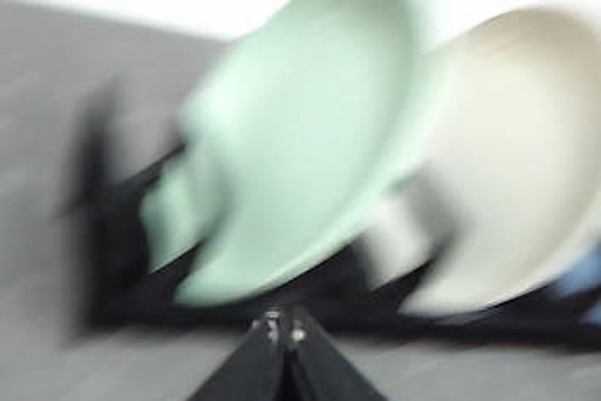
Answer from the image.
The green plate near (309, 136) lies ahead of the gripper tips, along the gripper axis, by 0.293 m.
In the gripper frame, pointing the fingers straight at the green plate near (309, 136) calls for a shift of 0.013 m to the right and 0.055 m down.
